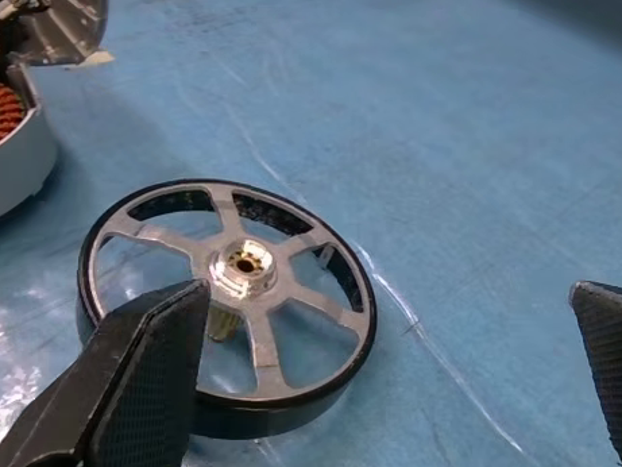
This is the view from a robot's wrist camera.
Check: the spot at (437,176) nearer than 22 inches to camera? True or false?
True
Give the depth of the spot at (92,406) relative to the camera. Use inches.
Around 2.5 inches
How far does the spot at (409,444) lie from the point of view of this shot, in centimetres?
Around 14.0 centimetres
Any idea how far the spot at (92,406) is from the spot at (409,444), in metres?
Around 0.100 metres
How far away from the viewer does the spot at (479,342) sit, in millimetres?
Around 165 millimetres
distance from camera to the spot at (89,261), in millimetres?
Around 138 millimetres
